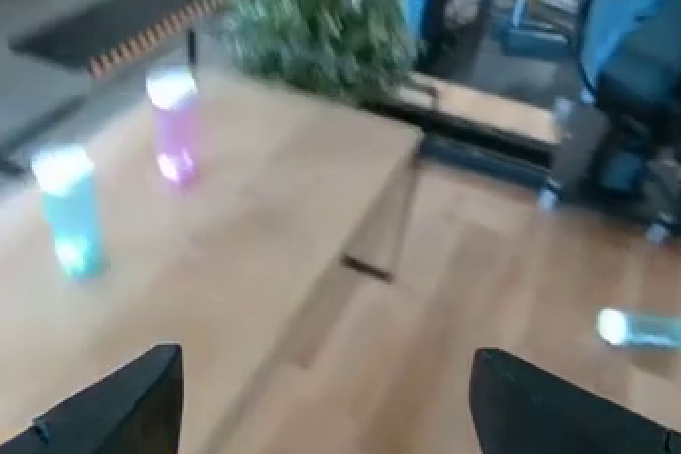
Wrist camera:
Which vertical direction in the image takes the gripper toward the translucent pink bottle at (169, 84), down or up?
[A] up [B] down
A
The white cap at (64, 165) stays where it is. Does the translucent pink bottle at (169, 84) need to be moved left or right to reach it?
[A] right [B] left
B
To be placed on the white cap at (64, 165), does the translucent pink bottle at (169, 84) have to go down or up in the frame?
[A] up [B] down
B
